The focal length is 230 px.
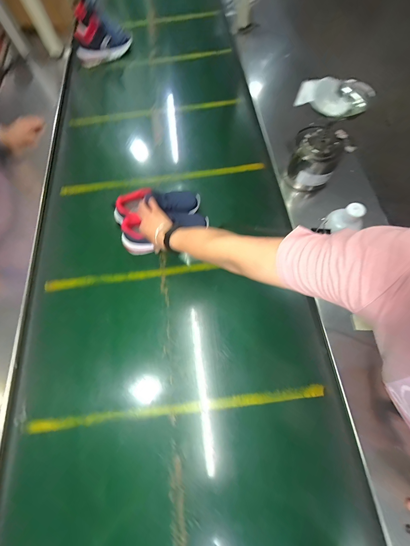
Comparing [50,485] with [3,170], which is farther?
[3,170]

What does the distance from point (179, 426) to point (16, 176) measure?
1.133m

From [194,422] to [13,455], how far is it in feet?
1.394

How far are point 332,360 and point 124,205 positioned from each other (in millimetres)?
662

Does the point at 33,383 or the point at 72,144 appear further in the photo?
the point at 72,144

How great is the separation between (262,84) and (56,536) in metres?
2.052

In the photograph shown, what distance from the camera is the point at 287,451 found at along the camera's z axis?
65.4 centimetres

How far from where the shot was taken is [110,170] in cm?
110.6

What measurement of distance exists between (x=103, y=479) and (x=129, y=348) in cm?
27.4

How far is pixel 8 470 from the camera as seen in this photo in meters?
0.512

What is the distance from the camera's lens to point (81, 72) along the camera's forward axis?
43.94 inches

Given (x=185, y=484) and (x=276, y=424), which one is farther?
(x=276, y=424)

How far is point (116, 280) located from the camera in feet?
2.121

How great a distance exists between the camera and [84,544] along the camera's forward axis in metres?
0.459

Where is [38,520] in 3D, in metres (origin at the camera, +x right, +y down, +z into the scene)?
(-0.348, 0.517, 0.471)

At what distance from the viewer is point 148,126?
3.688ft

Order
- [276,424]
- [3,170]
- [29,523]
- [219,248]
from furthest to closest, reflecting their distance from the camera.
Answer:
[3,170]
[276,424]
[29,523]
[219,248]

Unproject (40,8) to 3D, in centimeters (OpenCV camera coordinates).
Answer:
(-68.3, -110.1, 93.6)

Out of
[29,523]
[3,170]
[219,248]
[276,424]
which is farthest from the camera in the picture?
[3,170]

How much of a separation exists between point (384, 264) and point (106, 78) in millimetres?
1522

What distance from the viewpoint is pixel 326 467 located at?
0.654 m

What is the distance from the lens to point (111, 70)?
3.725ft

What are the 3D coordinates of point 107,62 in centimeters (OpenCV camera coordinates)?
(-48.1, -103.8, 111.1)
